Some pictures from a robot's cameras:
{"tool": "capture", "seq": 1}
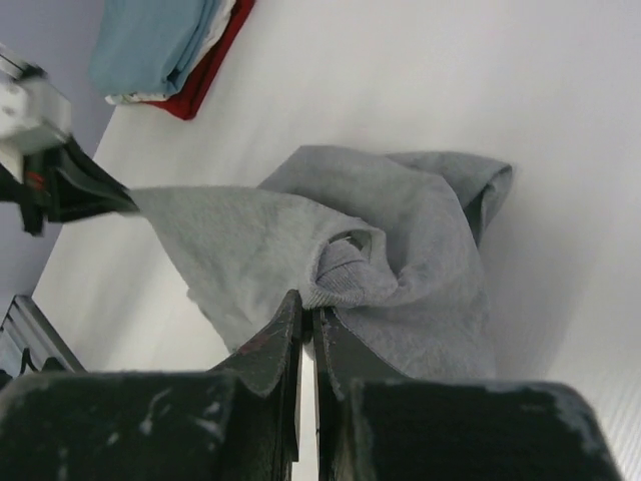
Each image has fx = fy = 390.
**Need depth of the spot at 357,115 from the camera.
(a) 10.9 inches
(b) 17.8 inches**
b

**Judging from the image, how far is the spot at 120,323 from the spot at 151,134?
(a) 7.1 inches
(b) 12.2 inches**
b

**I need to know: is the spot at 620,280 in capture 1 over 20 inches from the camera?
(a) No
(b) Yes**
a

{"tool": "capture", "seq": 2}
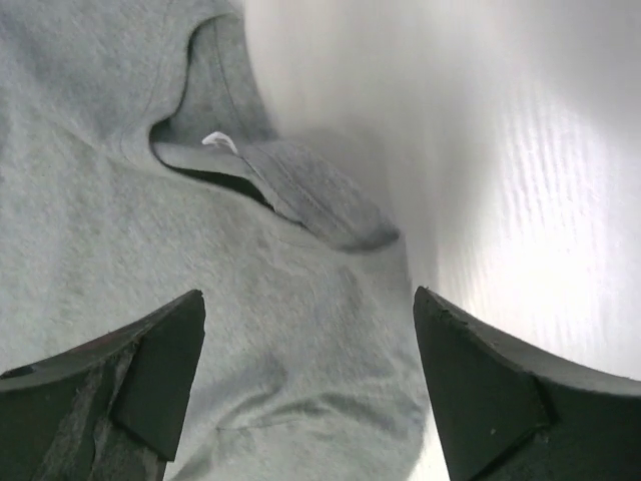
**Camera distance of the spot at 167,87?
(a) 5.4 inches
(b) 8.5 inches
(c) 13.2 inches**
b

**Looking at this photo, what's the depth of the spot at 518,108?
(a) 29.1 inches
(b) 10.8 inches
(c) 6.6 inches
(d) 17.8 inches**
c

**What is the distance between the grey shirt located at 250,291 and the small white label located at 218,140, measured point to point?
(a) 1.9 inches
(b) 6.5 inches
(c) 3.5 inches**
c

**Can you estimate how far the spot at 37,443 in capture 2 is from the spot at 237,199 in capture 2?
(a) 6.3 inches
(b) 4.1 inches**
a

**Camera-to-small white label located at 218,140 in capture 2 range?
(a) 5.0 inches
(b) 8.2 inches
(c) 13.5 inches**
b

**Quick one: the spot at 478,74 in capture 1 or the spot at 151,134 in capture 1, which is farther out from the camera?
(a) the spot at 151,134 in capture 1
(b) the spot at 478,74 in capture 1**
a

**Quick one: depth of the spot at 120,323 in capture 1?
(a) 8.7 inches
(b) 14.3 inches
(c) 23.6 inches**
c

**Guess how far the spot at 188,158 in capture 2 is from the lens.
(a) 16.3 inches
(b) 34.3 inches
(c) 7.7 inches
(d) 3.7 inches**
c

